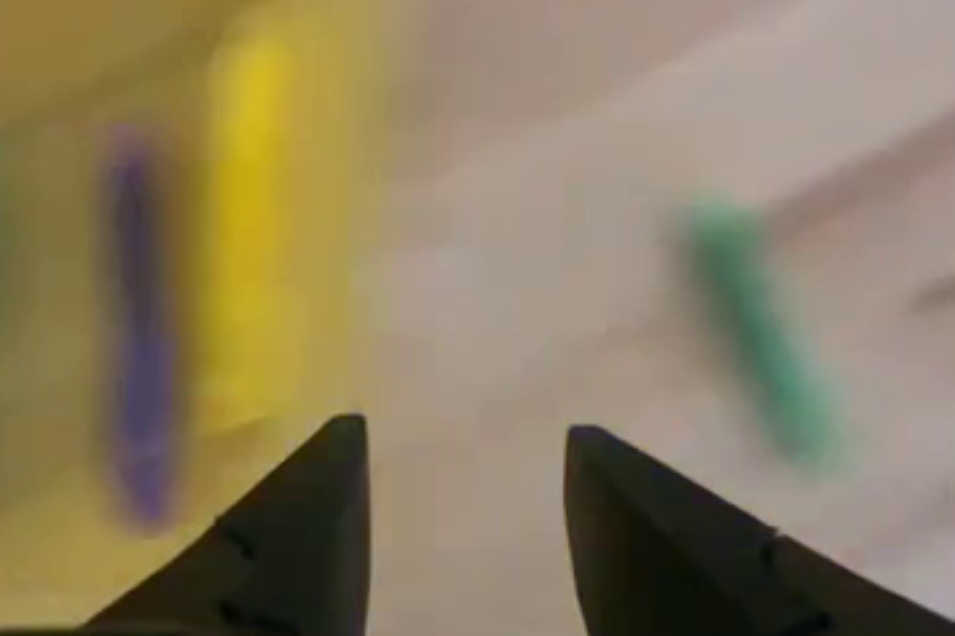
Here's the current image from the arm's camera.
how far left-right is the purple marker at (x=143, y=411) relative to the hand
Left 0.066 m.
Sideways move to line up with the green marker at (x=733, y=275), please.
Right 0.072 m.
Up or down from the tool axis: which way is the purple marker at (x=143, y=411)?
Down.
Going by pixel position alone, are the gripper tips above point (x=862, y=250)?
No.
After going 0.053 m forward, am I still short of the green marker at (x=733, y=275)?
Yes.
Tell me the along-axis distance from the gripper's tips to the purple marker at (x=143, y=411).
0.073 m.
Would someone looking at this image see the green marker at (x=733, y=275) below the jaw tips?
No.
